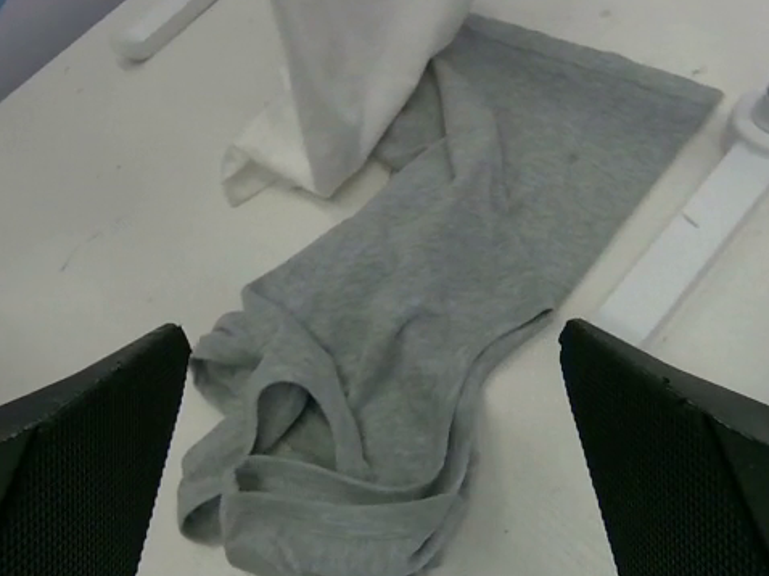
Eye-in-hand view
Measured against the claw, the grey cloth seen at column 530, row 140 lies right.
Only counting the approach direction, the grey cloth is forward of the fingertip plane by 25 cm.
